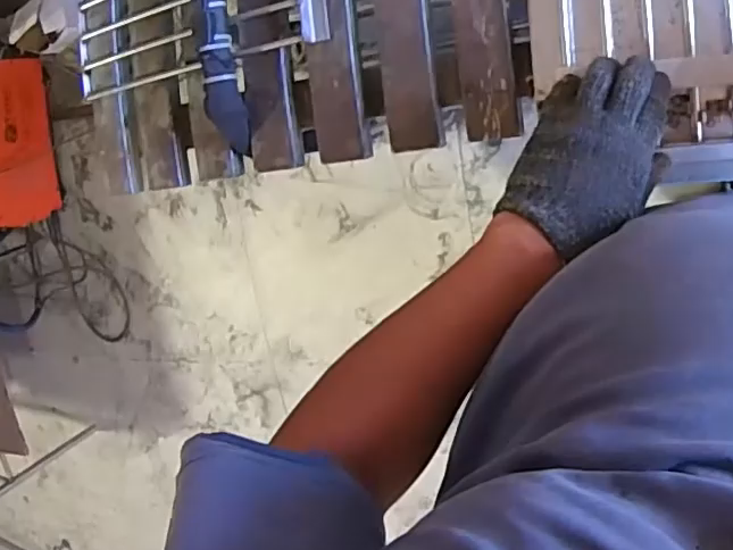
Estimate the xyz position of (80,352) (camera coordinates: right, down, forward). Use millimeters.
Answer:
(-998, 280, 2235)

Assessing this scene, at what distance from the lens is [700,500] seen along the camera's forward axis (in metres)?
0.25

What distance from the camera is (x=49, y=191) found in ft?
6.27

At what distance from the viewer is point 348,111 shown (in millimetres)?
661

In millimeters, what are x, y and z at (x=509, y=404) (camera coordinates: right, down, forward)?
(78, 74, 387)

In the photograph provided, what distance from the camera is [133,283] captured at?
202.3 centimetres

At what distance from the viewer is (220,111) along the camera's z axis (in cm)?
67.6

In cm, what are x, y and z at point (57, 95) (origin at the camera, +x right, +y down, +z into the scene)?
(-108.0, -51.9, 213.3)

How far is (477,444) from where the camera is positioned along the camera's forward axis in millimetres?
402

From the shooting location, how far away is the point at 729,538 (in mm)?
233

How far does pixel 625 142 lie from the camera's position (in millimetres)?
471

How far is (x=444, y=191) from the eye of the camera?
1.56 meters
